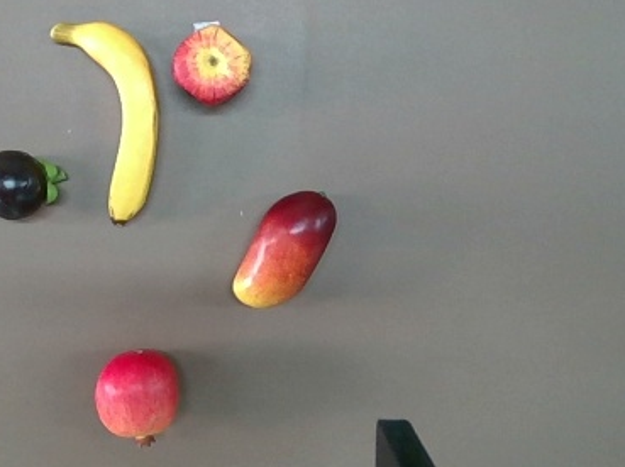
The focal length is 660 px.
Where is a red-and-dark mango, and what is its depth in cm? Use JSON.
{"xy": [285, 251], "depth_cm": 58.0}
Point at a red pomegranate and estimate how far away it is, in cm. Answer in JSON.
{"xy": [136, 395], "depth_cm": 57.8}
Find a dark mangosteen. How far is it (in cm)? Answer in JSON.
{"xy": [17, 186], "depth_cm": 57.4}
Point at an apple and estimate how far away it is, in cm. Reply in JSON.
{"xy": [212, 66], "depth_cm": 56.5}
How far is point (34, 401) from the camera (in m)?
0.644
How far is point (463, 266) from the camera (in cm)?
63.8
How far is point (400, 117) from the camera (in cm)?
62.6
